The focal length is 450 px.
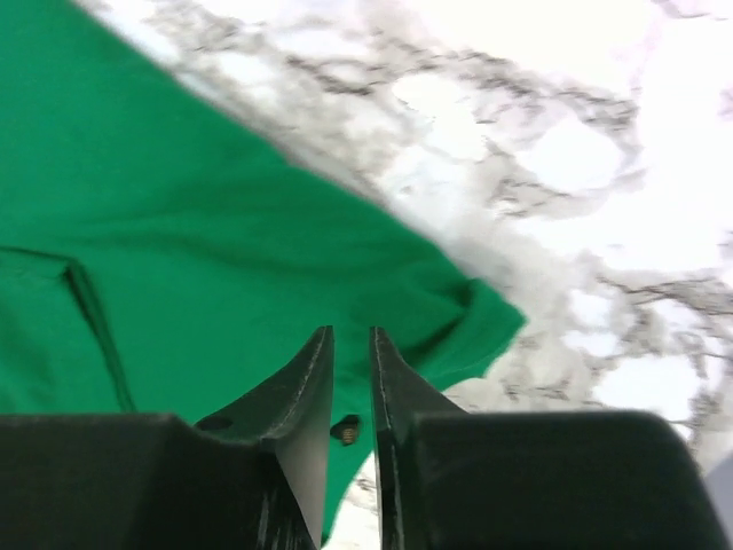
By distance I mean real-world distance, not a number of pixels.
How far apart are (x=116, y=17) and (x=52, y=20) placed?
1.9 cm

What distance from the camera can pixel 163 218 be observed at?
16.7 centimetres

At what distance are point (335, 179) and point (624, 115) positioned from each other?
0.360 feet

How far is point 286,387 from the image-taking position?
9.4cm

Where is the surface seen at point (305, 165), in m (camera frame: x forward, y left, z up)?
(0.169, 0.024, 0.042)

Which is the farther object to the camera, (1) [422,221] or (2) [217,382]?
(2) [217,382]

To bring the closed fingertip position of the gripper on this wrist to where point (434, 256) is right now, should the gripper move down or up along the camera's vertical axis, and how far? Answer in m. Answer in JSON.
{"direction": "up", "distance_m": 0.028}

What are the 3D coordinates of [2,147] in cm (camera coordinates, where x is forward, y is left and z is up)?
(15.8, 13.0, 4.6)

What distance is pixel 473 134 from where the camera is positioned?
16.6 centimetres

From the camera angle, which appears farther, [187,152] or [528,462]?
[187,152]

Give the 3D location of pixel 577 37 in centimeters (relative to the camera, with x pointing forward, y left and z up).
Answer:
(15.3, -7.1, 8.2)

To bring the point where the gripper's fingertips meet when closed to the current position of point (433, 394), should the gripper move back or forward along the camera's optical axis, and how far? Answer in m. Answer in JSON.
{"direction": "back", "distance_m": 0.060}

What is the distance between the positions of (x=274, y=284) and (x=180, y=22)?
9.6cm

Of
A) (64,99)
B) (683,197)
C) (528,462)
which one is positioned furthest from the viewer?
(683,197)

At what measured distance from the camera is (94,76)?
0.15 meters

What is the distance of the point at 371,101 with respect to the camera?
160 mm

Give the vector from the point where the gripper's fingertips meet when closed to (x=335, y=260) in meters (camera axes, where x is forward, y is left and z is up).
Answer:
(0.027, 0.007, 0.026)

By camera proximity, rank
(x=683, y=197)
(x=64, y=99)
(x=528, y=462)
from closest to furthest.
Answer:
(x=528, y=462) → (x=64, y=99) → (x=683, y=197)

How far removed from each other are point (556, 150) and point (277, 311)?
0.12 metres

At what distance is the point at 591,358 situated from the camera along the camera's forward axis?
21.0cm

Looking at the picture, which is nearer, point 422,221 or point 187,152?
point 187,152

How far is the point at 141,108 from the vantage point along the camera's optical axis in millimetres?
152

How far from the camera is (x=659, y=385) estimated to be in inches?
8.58

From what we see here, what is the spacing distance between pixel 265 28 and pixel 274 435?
0.453ft

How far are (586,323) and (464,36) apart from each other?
0.433 feet

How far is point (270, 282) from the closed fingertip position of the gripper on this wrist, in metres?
0.05

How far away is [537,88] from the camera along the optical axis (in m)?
0.16
